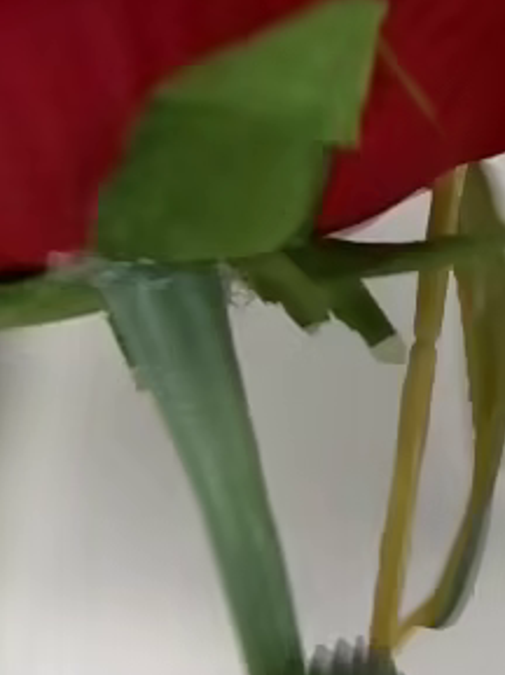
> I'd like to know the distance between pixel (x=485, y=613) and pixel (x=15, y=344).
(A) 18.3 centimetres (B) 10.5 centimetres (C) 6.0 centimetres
(B) 10.5 centimetres
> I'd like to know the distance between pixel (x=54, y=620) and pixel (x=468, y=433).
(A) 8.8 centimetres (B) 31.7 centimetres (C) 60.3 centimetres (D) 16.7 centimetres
(A) 8.8 centimetres
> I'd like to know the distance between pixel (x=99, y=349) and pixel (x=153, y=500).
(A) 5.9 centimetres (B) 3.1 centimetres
(B) 3.1 centimetres
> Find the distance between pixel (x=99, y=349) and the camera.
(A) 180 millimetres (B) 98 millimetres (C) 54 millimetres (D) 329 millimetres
(A) 180 millimetres
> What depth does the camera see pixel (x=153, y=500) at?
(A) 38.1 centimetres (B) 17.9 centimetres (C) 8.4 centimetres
(B) 17.9 centimetres
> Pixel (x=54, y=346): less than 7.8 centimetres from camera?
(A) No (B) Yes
(A) No
